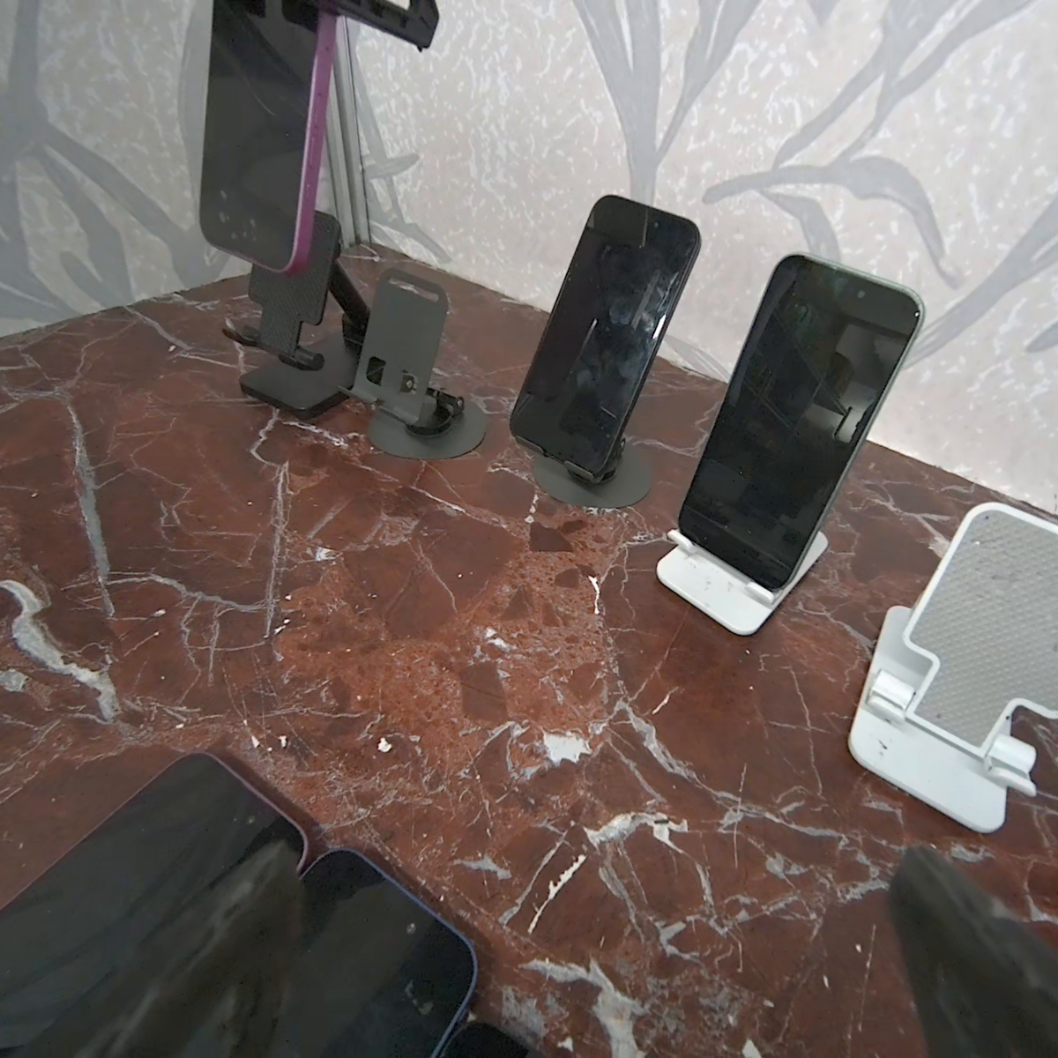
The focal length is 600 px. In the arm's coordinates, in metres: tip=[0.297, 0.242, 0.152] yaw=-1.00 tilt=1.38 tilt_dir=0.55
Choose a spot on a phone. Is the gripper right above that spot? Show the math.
Phone: pixel (253, 138)
Where the gripper would land: below the image
Gap right in the image ≈ -0.151 m
Gap up in the image ≈ 0.251 m
Image right, in the arm's axes = (cos(yaw), sin(yaw)) = (cos(-1.00), sin(-1.00)) = (0.540, -0.841)
Image up, in the arm's axes = (-sin(yaw), cos(yaw)) = (0.841, 0.540)
Move = gap right * image right + gap up * image up = -0.151 * (0.540, -0.841) + 0.251 * (0.841, 0.540) = (0.130, 0.263) m
Goal = tip + move = (0.297, 0.242) + (0.130, 0.263) = (0.427, 0.505) m
Length of the move = sqrt(0.130^2 + 0.263^2) = 0.293 m
Lined up (within 0.02 m)? 0.293 >= 0.02, so no
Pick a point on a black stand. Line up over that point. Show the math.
Black stand: pixel (291, 311)
Where the gripper would land: below the image
Gap right in the image ≈ -0.207 m
Gap up in the image ≈ 0.371 m
Image right, in the arm's axes = (cos(yaw), sin(yaw)) = (cos(-1.00), sin(-1.00)) = (0.540, -0.841)
Image up, in the arm's axes = (-sin(yaw), cos(yaw)) = (0.841, 0.540)
Move = gap right * image right + gap up * image up = -0.207 * (0.540, -0.841) + 0.371 * (0.841, 0.540) = (0.200, 0.374) m
Goal = tip + move = (0.297, 0.242) + (0.200, 0.374) = (0.497, 0.616) m
Length of the move = sqrt(0.200^2 + 0.374^2) = 0.424 m
Already lined up (within 0.02 m)? 0.424 >= 0.02, so no
